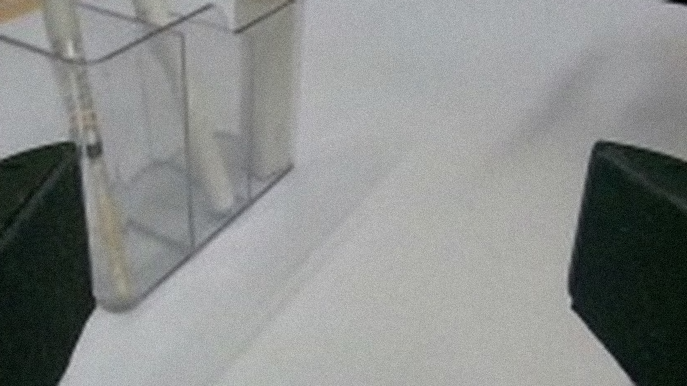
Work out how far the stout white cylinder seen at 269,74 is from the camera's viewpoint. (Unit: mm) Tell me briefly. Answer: The stout white cylinder seen at 269,74 sits about 297 mm away.
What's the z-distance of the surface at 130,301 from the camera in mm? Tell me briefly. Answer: The surface at 130,301 sits about 264 mm away.
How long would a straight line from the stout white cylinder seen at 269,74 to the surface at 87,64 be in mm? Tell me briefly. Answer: Roughly 105 mm.
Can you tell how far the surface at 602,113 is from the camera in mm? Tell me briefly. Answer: Roughly 420 mm from the viewpoint.
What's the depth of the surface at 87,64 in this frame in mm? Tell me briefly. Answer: The surface at 87,64 sits about 202 mm away.
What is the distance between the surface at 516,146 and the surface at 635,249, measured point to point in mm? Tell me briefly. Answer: Estimated: 291 mm.
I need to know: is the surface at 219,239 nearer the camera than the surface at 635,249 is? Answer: No.
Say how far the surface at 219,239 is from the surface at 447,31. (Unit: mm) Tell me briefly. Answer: Best guess: 268 mm.
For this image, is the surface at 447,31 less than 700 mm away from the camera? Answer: Yes.
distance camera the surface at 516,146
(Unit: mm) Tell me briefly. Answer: Roughly 383 mm.
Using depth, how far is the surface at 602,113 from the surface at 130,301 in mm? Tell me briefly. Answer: About 287 mm.
